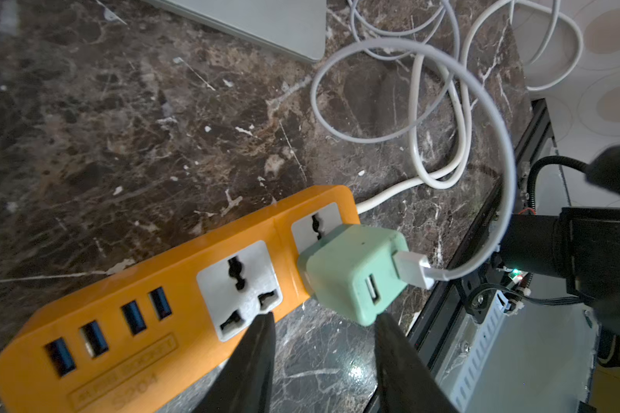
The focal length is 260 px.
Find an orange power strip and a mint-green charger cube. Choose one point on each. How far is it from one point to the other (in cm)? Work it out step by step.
Orange power strip: at (115, 330), depth ~ 10.0 cm
Mint-green charger cube: at (351, 270), depth ~ 11.0 cm
Offset across the image ~ 9.3 cm
Depth offset = 11.0 - 10.0 = 1.0 cm
Total distance = sqrt(offset across the image**2 + depth offset**2) = sqrt(9.3**2 + 1.0**2) = 9.4 cm
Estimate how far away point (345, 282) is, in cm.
10.9
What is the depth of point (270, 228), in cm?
13.5
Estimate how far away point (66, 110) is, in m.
0.12
